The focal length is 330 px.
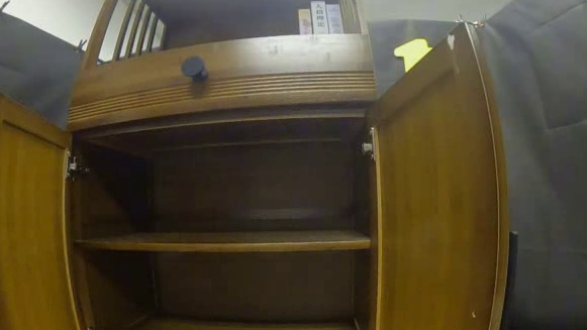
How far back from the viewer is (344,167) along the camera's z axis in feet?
2.598

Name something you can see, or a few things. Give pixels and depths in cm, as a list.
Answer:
- round knob (194, 66): 46.8 cm
- brown wooden shoe cabinet (231, 80): 50.2 cm

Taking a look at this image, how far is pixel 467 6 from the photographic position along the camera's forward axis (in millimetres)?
1339

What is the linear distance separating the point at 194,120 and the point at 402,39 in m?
1.243

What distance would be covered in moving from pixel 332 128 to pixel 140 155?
1.563ft

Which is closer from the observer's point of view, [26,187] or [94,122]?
[26,187]

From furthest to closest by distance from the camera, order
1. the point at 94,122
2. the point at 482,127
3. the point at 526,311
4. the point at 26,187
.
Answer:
the point at 526,311 → the point at 94,122 → the point at 26,187 → the point at 482,127

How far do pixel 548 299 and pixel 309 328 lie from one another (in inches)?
27.31

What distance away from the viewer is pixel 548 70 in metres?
0.772

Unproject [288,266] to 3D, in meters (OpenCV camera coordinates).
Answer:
(-0.013, 0.288, 0.772)

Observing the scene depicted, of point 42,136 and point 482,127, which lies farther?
point 42,136

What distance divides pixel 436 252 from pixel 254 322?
0.617 metres

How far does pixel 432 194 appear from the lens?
0.964 feet

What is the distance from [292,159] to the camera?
0.801 meters

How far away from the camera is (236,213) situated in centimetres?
78.8

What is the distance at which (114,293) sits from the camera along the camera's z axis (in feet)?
1.862

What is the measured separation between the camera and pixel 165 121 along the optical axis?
1.647 ft

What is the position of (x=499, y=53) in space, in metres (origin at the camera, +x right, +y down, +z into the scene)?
(0.799, -0.537, 1.030)
